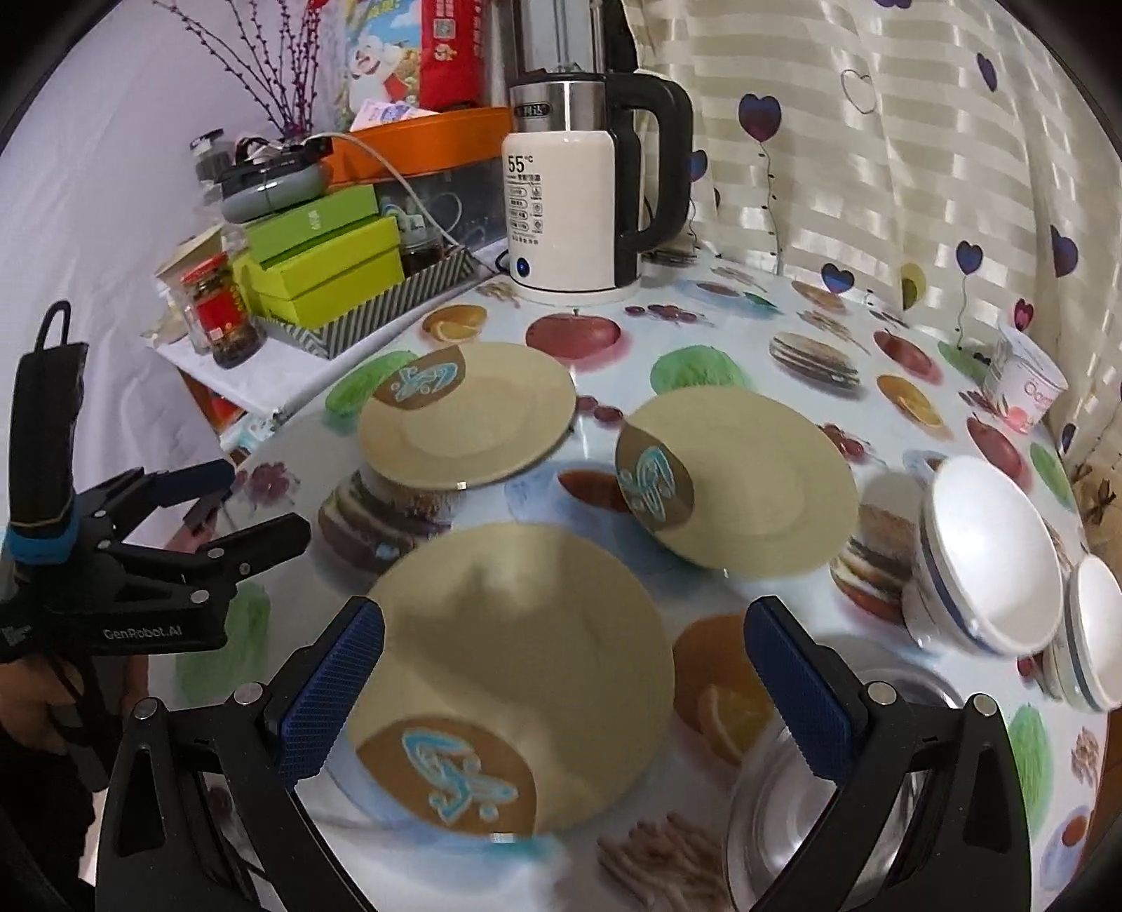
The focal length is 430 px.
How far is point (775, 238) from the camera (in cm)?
45.7
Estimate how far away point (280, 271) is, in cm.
32.5
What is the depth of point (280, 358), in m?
0.40
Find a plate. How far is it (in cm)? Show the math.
Pixel: (465, 416)
Endpoints: (359, 442), (574, 388)
Size in pixels = sqrt((574 - 359)^2 + (442 - 388)^2) = 222 px
Physical size: about 15.0 cm
Depth = focal length * physical size / size in pixels = 430 * 15.0 / 222 = 29.1 cm
